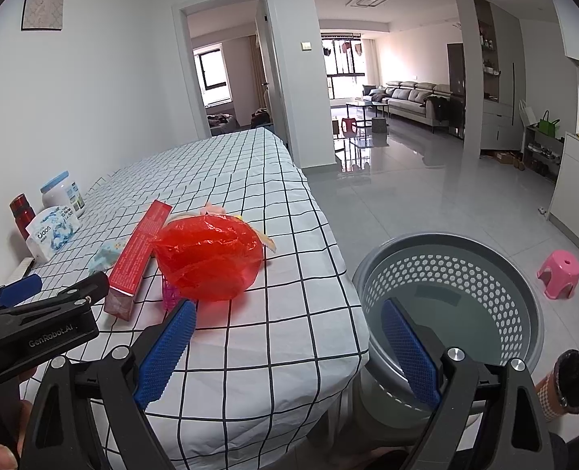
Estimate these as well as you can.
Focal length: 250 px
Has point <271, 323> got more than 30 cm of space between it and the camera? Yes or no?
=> No.
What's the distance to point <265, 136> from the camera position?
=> 90.6 cm.
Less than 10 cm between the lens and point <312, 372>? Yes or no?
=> No.
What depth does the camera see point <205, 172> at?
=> 63.7 cm.
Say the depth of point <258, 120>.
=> 378.5 cm.
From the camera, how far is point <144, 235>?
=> 29.7 cm.
